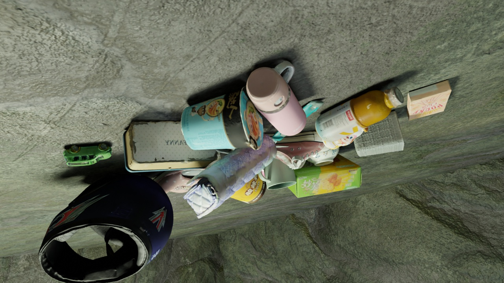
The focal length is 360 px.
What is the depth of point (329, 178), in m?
1.08
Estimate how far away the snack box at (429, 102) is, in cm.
84.2
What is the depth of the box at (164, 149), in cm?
69.8
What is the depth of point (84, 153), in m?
0.71
